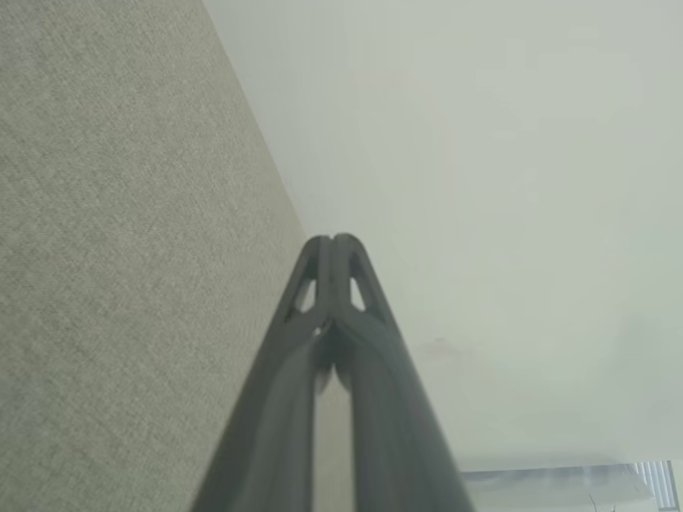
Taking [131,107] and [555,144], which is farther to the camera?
[555,144]

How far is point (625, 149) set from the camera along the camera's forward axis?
633 millimetres

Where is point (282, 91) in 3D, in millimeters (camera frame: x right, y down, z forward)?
(-79, -221, 615)

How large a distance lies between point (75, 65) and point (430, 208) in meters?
0.579

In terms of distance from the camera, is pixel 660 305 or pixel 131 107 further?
pixel 660 305

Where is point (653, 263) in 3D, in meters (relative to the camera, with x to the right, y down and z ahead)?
(0.508, 0.011, 0.759)

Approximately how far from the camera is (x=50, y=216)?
18.3 centimetres

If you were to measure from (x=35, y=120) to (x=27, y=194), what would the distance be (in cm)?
3.1

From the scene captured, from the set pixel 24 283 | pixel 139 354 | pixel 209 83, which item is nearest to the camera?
pixel 24 283

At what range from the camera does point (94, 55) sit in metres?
0.219

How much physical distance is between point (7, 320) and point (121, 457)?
0.260 feet

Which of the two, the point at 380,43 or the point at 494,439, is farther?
the point at 494,439

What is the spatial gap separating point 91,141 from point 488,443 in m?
1.173

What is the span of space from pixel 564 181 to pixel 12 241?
68.2 cm

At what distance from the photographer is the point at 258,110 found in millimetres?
633

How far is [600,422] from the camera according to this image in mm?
1072

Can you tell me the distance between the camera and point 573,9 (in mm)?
521

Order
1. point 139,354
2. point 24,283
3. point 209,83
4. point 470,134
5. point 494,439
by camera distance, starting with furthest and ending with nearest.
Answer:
point 494,439 → point 470,134 → point 209,83 → point 139,354 → point 24,283

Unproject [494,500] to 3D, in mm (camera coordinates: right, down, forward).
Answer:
(378, 605, 1209)

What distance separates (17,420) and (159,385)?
0.241 ft

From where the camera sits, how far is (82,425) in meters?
0.189

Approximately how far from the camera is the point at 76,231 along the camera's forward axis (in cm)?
19.6

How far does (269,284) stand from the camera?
1.222ft
